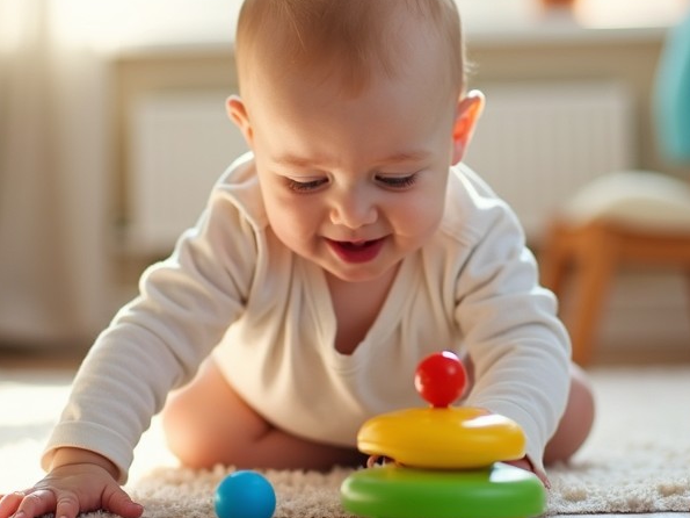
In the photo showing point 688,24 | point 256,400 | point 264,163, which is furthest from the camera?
point 688,24

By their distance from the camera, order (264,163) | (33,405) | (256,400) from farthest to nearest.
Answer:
1. (33,405)
2. (256,400)
3. (264,163)

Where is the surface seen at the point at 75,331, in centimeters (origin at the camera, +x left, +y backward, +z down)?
(69, -331, 18)

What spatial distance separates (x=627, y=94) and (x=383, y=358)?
234cm

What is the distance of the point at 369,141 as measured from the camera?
1.04 m

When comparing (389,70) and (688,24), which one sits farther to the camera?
(688,24)

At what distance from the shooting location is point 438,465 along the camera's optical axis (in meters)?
0.89

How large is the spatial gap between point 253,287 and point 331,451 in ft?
0.79

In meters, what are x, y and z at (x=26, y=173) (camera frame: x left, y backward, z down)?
(0.82, -3.31, -0.22)

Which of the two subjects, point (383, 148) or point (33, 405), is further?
point (33, 405)

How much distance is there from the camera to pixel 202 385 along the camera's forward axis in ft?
4.43

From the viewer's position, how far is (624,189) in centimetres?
270

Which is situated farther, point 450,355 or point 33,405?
point 33,405

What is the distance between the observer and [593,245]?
267 cm

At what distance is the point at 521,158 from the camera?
10.8ft

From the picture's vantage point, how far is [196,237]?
48.0 inches

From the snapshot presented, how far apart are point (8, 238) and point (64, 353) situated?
326mm

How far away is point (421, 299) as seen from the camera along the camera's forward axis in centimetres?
122

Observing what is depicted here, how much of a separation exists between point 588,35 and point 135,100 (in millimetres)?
1209

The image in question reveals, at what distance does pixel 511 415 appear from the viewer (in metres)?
1.07

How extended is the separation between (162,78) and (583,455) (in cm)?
228

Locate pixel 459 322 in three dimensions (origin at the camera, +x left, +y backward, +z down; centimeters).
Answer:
(-11, -122, 6)

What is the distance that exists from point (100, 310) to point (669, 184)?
4.76 feet
